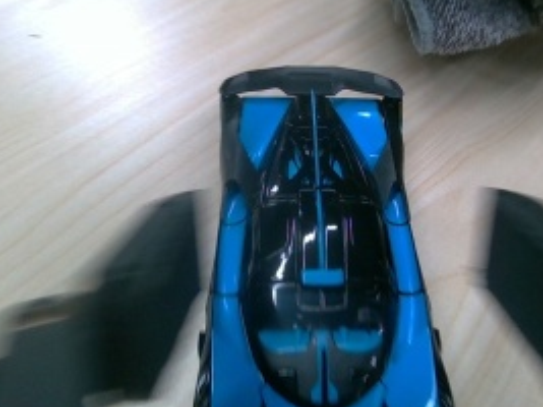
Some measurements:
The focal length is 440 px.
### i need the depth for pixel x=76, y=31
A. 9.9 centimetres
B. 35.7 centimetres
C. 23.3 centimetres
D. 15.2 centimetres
C. 23.3 centimetres

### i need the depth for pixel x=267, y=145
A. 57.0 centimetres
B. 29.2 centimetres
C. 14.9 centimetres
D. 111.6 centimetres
C. 14.9 centimetres

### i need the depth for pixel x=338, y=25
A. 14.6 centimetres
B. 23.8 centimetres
B. 23.8 centimetres

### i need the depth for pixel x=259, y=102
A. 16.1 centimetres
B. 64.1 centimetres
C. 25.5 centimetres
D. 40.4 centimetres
A. 16.1 centimetres

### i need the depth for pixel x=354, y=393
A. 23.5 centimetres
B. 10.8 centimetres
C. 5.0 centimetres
B. 10.8 centimetres

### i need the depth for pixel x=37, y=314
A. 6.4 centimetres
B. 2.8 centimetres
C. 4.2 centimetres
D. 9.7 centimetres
A. 6.4 centimetres

